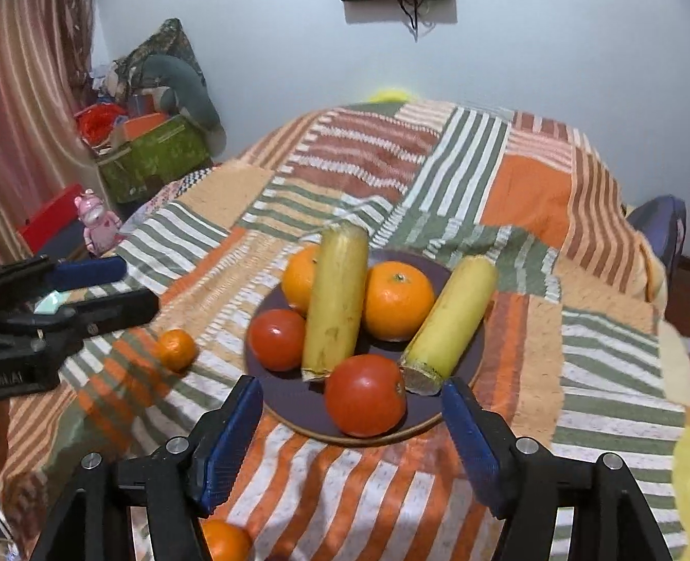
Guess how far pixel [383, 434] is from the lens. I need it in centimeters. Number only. 17.7
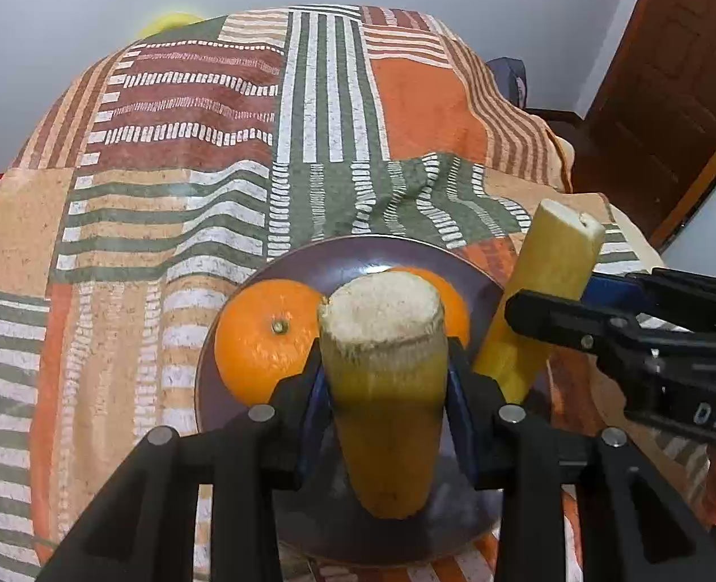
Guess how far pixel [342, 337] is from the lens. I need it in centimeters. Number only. 8.9
